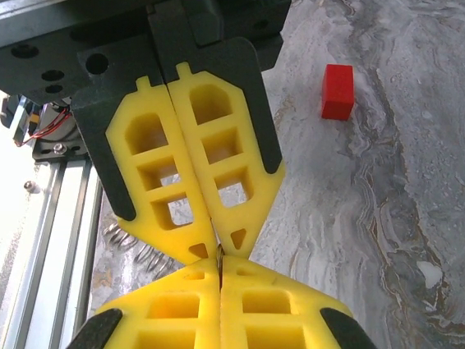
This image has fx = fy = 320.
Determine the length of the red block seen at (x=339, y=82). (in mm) Around 64 mm, longest side.
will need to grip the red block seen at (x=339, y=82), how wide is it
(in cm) That'd be about 3.2 cm.
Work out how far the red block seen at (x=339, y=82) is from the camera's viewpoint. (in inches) Looks like 14.0 in.
